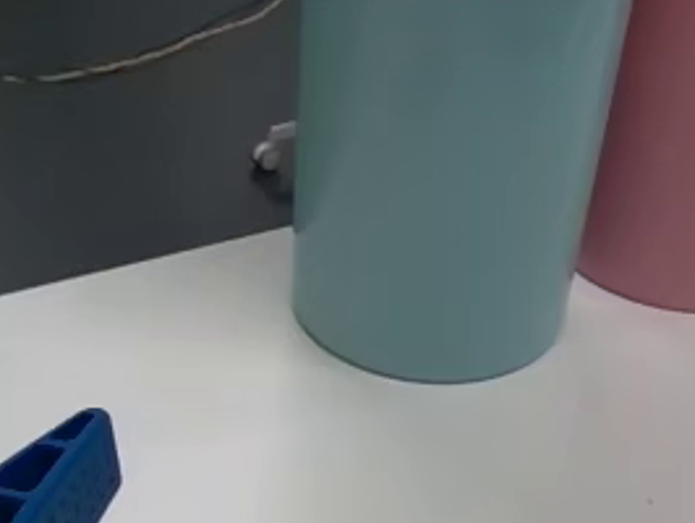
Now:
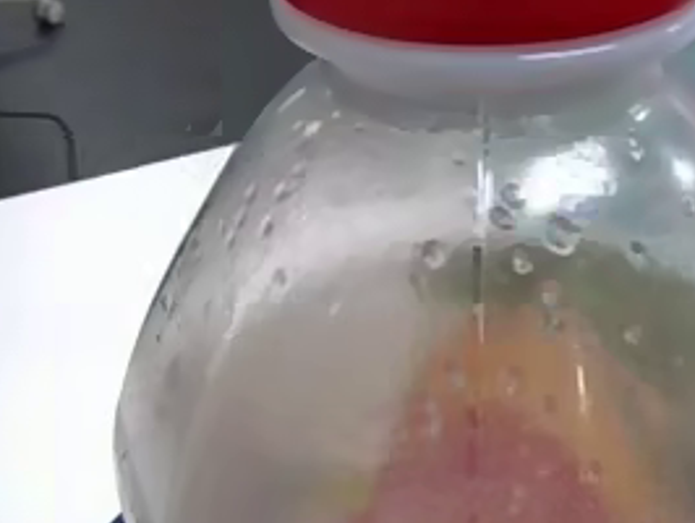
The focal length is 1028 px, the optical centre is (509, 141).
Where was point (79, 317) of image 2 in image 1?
out of view
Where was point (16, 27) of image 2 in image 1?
out of view
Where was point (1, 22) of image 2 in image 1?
out of view
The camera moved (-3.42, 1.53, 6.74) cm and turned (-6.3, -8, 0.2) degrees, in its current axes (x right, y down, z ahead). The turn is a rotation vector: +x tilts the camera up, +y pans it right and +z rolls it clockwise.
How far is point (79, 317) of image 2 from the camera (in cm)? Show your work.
Match in image 1: out of view, so can't triangulate
Estimated depth: about 38.2 cm
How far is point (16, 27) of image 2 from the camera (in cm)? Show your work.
Match in image 1: out of view, so can't triangulate
Estimated depth: about 252.7 cm
